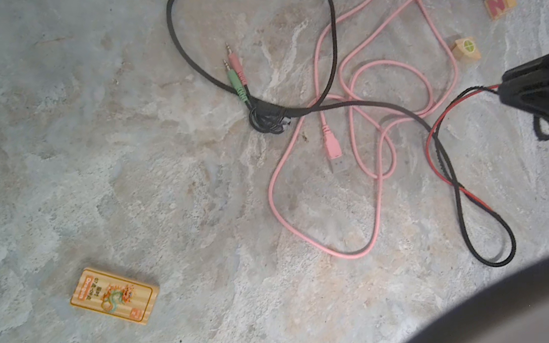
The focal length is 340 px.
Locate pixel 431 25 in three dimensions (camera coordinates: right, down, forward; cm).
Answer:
(20.6, -17.7, 42.9)

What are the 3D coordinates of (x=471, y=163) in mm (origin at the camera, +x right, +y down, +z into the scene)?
(247, -8, 398)

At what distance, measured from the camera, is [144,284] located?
0.294 meters

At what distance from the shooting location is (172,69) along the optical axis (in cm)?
35.4

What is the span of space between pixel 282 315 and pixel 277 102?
20.3 cm

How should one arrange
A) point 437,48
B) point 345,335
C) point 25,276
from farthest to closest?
point 437,48, point 345,335, point 25,276

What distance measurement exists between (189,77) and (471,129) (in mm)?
343

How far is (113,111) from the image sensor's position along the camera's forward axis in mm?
335

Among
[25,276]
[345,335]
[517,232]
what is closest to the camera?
[25,276]

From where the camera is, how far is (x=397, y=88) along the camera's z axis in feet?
1.315

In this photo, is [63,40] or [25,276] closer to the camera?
[25,276]

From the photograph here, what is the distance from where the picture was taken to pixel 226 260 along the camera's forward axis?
0.323 m

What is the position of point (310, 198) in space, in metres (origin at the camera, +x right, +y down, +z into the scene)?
(0.039, 0.027, 0.351)

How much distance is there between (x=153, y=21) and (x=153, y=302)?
0.833 ft

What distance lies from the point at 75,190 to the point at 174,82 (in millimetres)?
128

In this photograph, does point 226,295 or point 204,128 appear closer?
point 226,295

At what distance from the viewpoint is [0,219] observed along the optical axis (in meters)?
0.300

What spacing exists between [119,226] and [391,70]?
334 mm

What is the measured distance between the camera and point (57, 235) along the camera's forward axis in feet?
0.997

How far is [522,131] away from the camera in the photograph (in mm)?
424

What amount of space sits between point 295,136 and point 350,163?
0.068m

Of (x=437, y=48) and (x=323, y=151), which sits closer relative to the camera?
(x=323, y=151)

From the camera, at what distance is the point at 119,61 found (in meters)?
0.346
